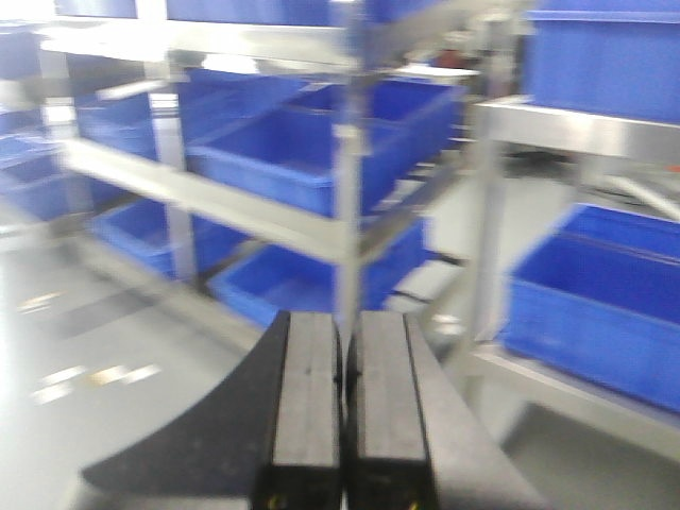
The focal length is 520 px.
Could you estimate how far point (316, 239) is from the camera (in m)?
1.28

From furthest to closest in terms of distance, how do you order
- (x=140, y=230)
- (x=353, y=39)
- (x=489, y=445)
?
1. (x=140, y=230)
2. (x=353, y=39)
3. (x=489, y=445)

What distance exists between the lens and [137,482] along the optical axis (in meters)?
0.06

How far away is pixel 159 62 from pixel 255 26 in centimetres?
40.8

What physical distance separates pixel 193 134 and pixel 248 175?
0.43 metres

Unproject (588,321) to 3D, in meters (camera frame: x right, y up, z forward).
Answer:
(0.489, -0.172, 0.998)

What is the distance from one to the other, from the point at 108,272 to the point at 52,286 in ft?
0.85

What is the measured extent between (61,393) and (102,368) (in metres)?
0.14

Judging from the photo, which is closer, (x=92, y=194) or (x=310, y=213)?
(x=310, y=213)

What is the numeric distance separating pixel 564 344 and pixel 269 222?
2.441ft

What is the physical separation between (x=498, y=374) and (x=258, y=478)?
1136 millimetres

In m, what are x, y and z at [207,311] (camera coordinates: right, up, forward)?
(-0.382, -0.255, 1.651)

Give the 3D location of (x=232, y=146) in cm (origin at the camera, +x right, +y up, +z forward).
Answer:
(-27.4, 24.0, 148.4)

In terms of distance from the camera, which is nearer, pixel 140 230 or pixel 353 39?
pixel 353 39

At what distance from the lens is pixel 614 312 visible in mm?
951

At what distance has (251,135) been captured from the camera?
60.15 inches

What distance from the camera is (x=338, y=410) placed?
0.08m

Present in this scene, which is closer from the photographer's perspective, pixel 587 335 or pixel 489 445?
pixel 489 445

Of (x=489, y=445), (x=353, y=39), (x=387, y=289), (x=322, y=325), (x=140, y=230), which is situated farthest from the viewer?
(x=140, y=230)

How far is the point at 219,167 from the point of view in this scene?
1.43m

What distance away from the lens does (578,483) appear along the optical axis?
119.7cm

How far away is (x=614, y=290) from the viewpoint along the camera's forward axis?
3.993ft

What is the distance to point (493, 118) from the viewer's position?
2.992 feet
